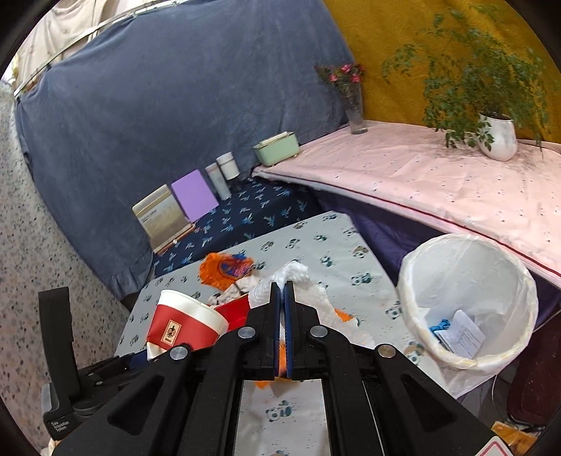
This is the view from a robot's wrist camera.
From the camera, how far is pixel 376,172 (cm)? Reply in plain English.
Depth: 57.6cm.
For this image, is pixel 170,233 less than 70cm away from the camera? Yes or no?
no
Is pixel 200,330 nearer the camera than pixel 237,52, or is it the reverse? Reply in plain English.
Pixel 200,330 sits closer.
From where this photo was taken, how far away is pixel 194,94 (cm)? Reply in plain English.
The depth is 80.6cm.
